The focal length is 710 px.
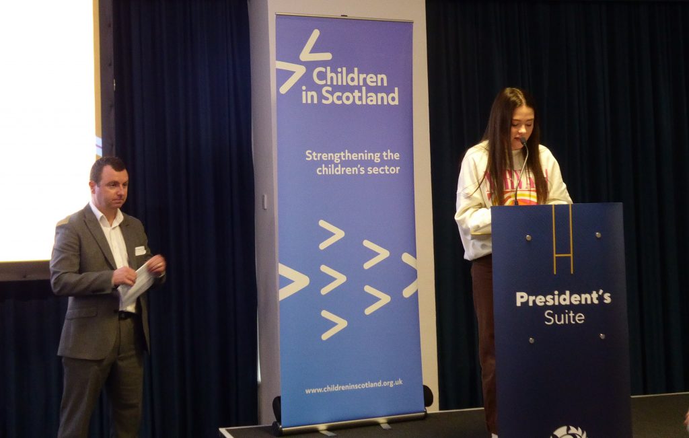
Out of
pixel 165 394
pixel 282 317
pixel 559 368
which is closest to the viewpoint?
pixel 559 368

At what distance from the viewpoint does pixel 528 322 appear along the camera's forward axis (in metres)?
2.50

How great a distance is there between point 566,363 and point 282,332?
4.79 feet

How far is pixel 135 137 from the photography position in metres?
4.11

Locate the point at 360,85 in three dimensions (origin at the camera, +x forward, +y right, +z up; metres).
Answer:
(3.65, 0.08, 0.68)

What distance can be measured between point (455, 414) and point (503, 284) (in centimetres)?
162

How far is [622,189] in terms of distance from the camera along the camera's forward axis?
4.90m

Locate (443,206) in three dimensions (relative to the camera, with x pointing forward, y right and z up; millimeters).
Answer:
(4645, 645, 79)

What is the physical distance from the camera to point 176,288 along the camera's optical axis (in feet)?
13.6

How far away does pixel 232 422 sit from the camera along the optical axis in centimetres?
421

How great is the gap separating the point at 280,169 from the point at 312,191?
20 centimetres

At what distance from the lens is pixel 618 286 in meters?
2.55

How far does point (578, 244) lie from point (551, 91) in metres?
2.60

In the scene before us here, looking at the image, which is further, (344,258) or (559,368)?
(344,258)

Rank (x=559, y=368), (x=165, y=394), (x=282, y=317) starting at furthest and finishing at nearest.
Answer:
(x=165, y=394) > (x=282, y=317) > (x=559, y=368)

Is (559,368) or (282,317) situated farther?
(282,317)

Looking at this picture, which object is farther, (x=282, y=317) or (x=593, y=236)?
(x=282, y=317)

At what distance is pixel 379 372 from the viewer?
359 cm

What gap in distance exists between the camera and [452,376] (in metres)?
4.61

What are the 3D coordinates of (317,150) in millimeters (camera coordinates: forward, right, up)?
(3588, -137, 344)

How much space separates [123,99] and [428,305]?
2.12 m

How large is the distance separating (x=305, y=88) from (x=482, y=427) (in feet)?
6.33

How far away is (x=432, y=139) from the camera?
466 cm
